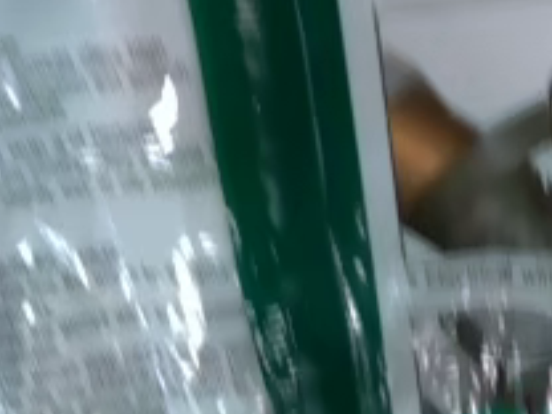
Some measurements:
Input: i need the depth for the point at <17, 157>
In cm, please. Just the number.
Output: 13.0
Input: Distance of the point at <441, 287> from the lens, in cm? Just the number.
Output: 12.6
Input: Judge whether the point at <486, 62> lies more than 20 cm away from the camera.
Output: No
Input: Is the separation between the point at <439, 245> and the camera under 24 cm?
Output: Yes
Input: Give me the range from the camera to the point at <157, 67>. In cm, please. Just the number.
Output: 12.2
